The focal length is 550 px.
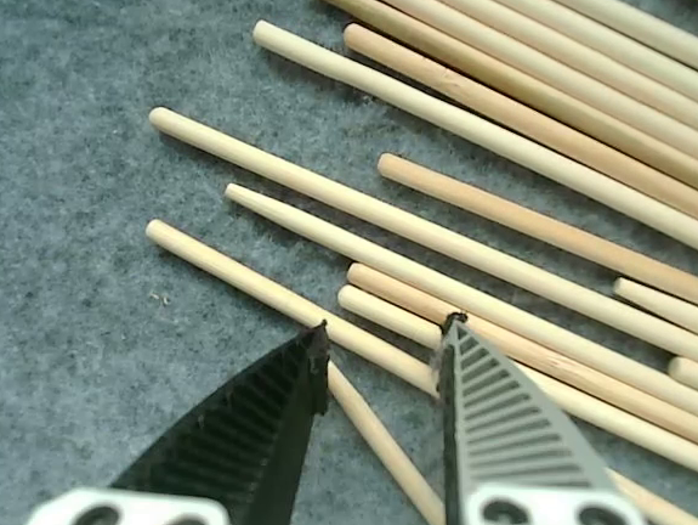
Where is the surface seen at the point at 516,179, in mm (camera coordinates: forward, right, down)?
(133, 40, -20)

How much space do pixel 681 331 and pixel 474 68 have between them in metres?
0.077

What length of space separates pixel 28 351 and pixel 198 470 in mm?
85

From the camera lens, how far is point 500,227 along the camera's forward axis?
0.436ft

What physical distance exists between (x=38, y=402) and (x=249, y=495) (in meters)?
0.091

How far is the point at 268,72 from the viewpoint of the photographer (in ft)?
0.458

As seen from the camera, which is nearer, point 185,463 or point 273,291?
point 185,463

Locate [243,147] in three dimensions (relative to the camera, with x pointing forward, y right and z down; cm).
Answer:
(13.6, -2.6, -2.9)

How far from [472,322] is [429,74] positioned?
2.35 inches

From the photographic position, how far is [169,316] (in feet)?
0.463

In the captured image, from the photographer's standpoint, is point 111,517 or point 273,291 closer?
point 111,517

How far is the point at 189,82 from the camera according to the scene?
0.142 m

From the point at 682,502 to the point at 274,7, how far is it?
0.154m

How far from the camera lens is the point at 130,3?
0.144 meters

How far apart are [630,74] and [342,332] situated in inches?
3.50

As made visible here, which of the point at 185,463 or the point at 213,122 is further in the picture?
the point at 213,122

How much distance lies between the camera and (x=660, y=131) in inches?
4.94

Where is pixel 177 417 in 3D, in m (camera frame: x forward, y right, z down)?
(0.141, -0.044, 0.040)

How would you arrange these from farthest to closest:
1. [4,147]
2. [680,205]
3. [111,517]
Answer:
1. [4,147]
2. [680,205]
3. [111,517]

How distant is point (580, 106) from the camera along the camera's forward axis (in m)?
0.127

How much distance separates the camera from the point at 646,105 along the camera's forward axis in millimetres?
127

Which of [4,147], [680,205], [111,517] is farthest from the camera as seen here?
[4,147]

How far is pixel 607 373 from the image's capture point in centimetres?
12.6
